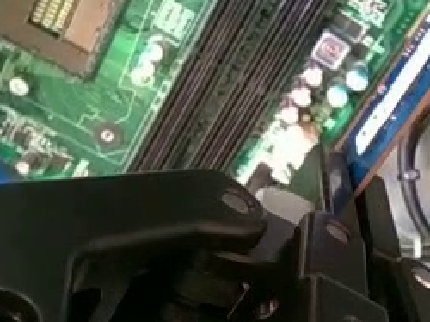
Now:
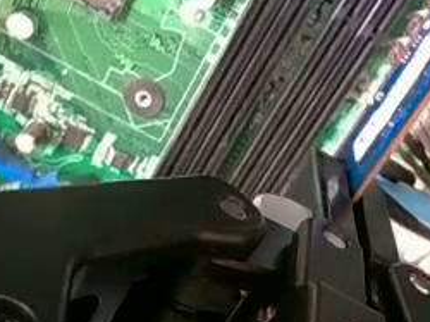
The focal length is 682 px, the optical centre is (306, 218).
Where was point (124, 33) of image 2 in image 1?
[93, 90]
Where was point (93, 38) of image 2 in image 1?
[71, 94]
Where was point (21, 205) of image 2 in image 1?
on the gripper
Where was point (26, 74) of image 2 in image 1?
[23, 119]
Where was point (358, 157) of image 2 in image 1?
[242, 182]
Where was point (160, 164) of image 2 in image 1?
hidden
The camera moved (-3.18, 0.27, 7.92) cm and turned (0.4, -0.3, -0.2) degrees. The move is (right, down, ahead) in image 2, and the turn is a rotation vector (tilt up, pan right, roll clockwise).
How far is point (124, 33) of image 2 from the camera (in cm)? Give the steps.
In image 1: (93, 90)
Lens distortion: small
Corrected for the turn = (93, 90) rotated by (-0.4, 0.3, 0.2) degrees = (98, 94)
Shift in y = 94 − 33 = 61 px
Pixels from centre = 94 − 218 = -124 px
Depth = (focal length × move down − pixels from centre × move ahead) / shift = (682 × 0.27 − (-124) × 7.92) / 61 = (184.14 − (-982.08)) / 61 = 1166.22 / 61 = 19.1 cm
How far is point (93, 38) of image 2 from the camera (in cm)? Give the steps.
In image 1: (71, 94)
Lens distortion: small
Corrected for the turn = (71, 94) rotated by (-0.4, 0.3, 0.2) degrees = (76, 98)
Shift in y = 98 − 38 = 60 px
Pixels from centre = 98 − 218 = -120 px
Depth = (focal length × move down − pixels from centre × move ahead) / shift = (682 × 0.27 − (-120) × 7.92) / 60 = (184.14 − (-950.4)) / 60 = 1134.54 / 60 = 18.9 cm
